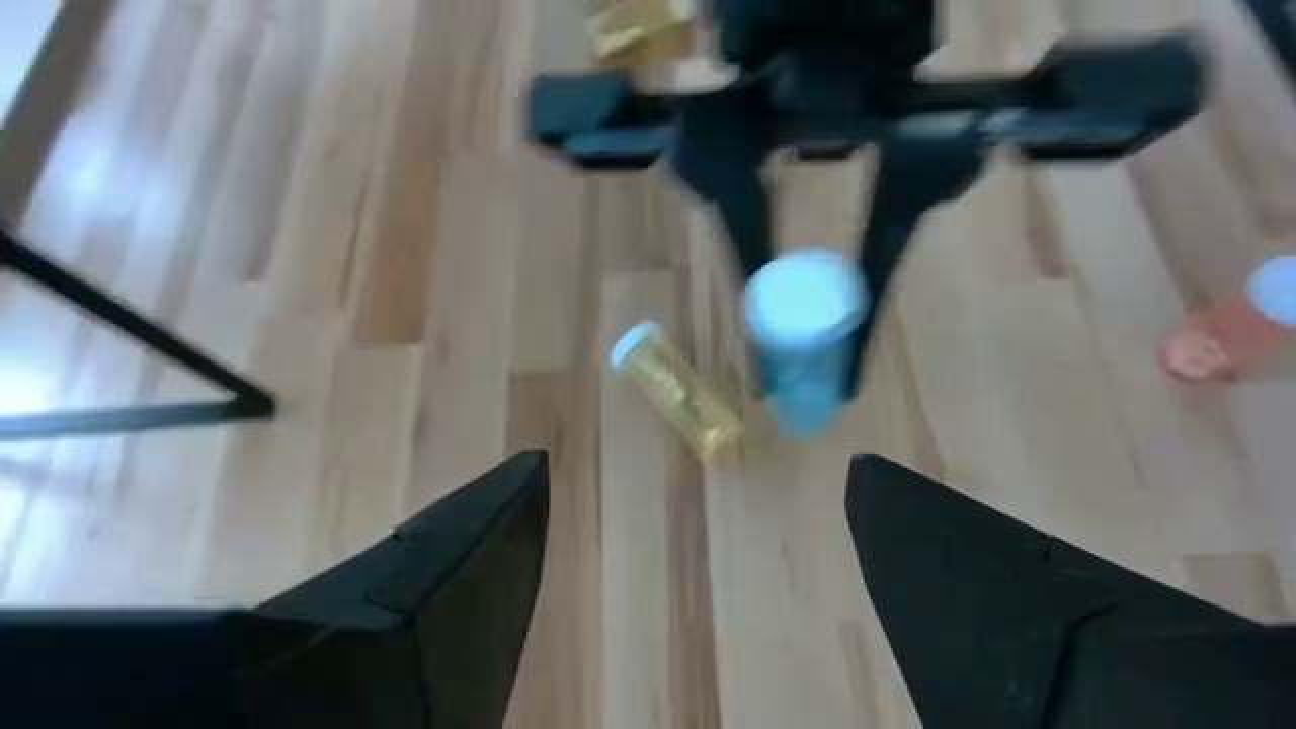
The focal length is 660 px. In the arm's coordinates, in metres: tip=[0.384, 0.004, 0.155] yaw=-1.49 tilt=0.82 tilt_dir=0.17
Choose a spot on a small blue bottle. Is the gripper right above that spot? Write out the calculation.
Small blue bottle: pixel (806, 292)
Going straight down, the gripper lands at: (721, 605)
Gap right in the picture ≈ 0.026 m
Gap up in the picture ≈ 0.061 m
Picture right, in the arm's axes = (cos(yaw), sin(yaw)) = (cos(-1.49), sin(-1.49)) = (0.081, -0.997)
Picture up, in the arm's axes = (-sin(yaw), cos(yaw)) = (0.997, 0.081)
Move = gap right · picture right + gap up · picture up = 0.026 · (0.081, -0.997) + 0.061 · (0.997, 0.081) = (0.063, -0.021) m
Target = tip + move = (0.384, 0.004) + (0.063, -0.021) = (0.447, -0.017) m
Length of the move = √(0.063² + (-0.021)²) = 0.066 m
Lined up (within 0.02 m)? 0.066 ≥ 0.02, so no
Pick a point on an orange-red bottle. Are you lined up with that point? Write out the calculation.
Orange-red bottle: pixel (1240, 331)
Going straight down, the gripper lands at: (721, 605)
Gap right in the picture ≈ 0.199 m
Gap up in the picture ≈ 0.090 m
Picture right, in the arm's axes = (cos(yaw), sin(yaw)) = (cos(-1.49), sin(-1.49)) = (0.081, -0.997)
Picture up, in the arm's axes = (-sin(yaw), cos(yaw)) = (0.997, 0.081)
Move = gap right · picture right + gap up · picture up = 0.199 · (0.081, -0.997) + 0.090 · (0.997, 0.081) = (0.106, -0.191) m
Target = tip + move = (0.384, 0.004) + (0.106, -0.191) = (0.490, -0.187) m
Length of the move = √(0.106² + (-0.191)²) = 0.218 m
Lined up (within 0.02 m)? 0.218 ≥ 0.02, so no
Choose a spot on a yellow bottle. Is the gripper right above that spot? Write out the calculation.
Yellow bottle: pixel (644, 357)
Going straight down, the gripper lands at: (721, 605)
Gap right in the picture ≈ -0.028 m
Gap up in the picture ≈ 0.101 m
Picture right, in the arm's axes = (cos(yaw), sin(yaw)) = (cos(-1.49), sin(-1.49)) = (0.081, -0.997)
Picture up, in the arm's axes = (-sin(yaw), cos(yaw)) = (0.997, 0.081)
Move = gap right · picture right + gap up · picture up = -0.028 · (0.081, -0.997) + 0.101 · (0.997, 0.081) = (0.098, 0.036) m
Target = tip + move = (0.384, 0.004) + (0.098, 0.036) = (0.482, 0.040) m
Length of the move = √(0.098² + 0.036²) = 0.104 m
Lined up (within 0.02 m)? 0.104 ≥ 0.02, so no
